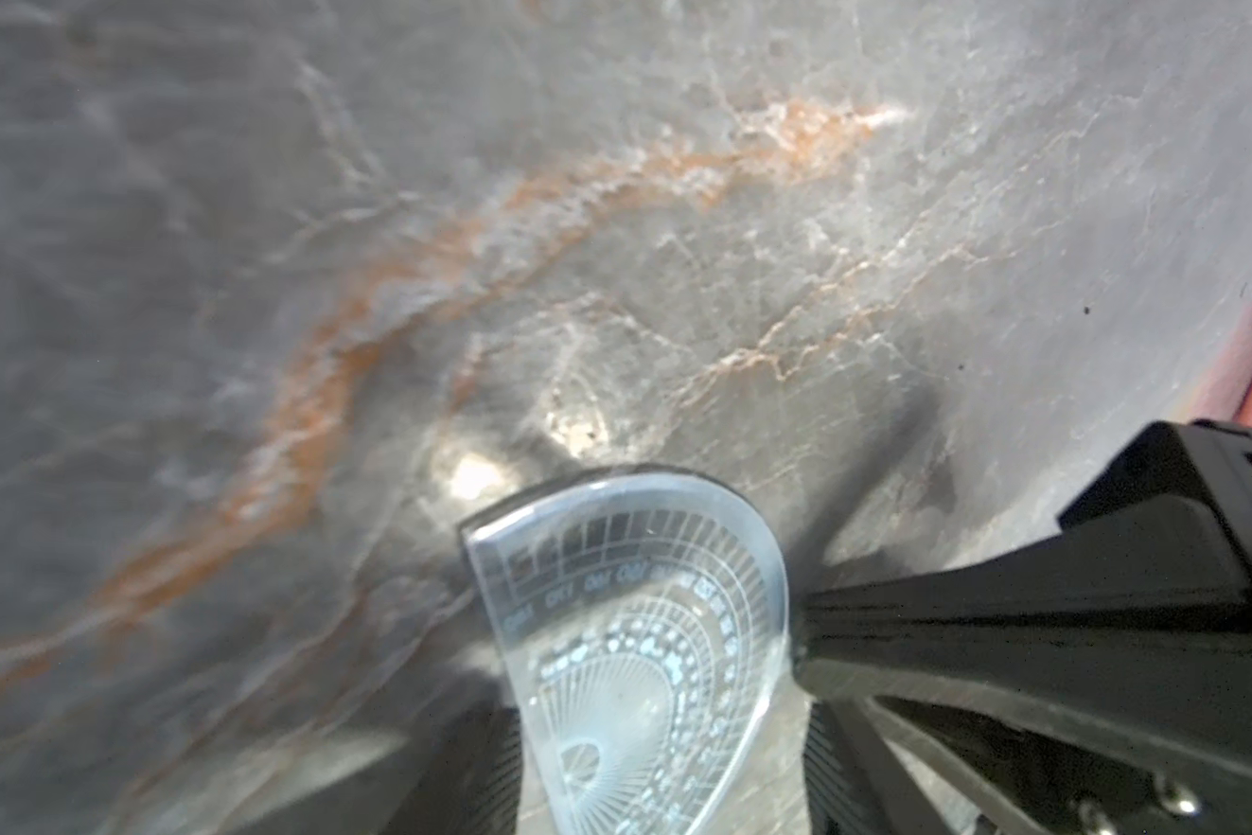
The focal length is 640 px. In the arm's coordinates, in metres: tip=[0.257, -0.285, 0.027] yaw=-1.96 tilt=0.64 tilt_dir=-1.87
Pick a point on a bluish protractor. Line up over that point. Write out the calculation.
Bluish protractor: at (625, 678)
Where the gripper would land: (596, 669)
Offset right in the picture ~ 0.007 m
Offset up in the picture ~ -0.006 m
Picture right, in the arm's axes = (cos(yaw), sin(yaw)) = (cos(-1.96), sin(-1.96)) = (-0.379, -0.925)
Picture up, in the arm's axes = (-sin(yaw), cos(yaw)) = (0.925, -0.379)
Move = offset right * picture right + offset up * picture up = 0.007 * (-0.379, -0.925) + (-0.006) * (0.925, -0.379) = (-0.008, -0.004) m
Target = tip + move = (0.257, -0.285) + (-0.008, -0.004) = (0.249, -0.289) m
Length of the move = sqrt((-0.008)**2 + (-0.004)**2) = 0.009 m
Already lined up (within 0.02 m)? 0.009 < 0.02, so yes
